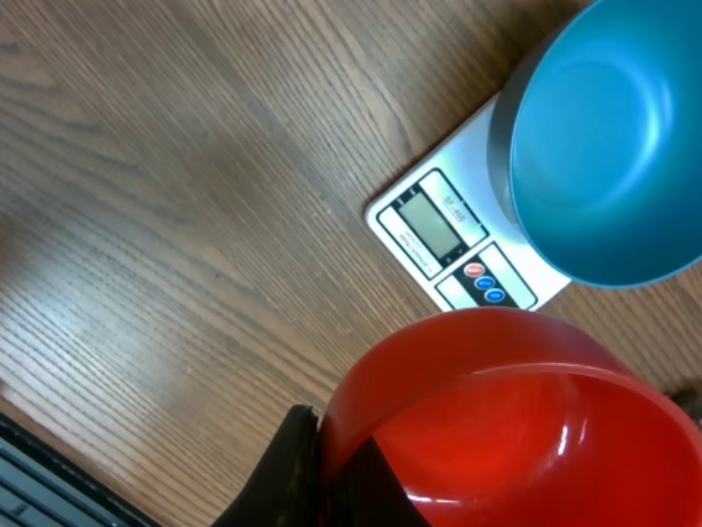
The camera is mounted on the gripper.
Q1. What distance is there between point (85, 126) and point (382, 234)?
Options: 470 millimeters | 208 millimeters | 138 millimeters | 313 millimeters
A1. 208 millimeters

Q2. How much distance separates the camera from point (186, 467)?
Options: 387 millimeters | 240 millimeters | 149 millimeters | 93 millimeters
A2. 387 millimeters

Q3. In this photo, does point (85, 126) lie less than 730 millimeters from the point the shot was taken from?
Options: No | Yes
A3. Yes

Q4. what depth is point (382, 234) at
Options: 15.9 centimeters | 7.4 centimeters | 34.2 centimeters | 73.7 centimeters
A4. 34.2 centimeters

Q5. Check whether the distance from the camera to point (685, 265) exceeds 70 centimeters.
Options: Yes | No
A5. No

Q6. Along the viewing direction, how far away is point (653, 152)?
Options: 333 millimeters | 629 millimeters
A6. 333 millimeters

